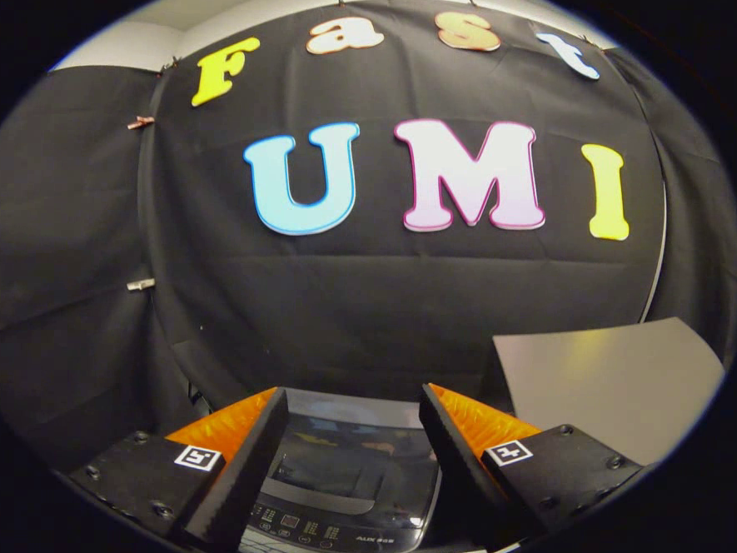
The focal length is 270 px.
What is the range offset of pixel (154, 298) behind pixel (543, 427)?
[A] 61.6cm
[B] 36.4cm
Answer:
[A]
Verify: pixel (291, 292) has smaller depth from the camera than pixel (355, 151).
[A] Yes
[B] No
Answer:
[B]
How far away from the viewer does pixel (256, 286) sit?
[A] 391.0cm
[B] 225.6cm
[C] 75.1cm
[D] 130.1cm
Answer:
[C]
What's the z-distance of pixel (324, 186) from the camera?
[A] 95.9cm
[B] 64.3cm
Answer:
[B]
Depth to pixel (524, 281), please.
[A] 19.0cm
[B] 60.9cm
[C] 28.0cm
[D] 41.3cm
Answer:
[B]
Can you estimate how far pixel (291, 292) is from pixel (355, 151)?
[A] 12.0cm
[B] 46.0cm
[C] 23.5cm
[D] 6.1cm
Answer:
[B]
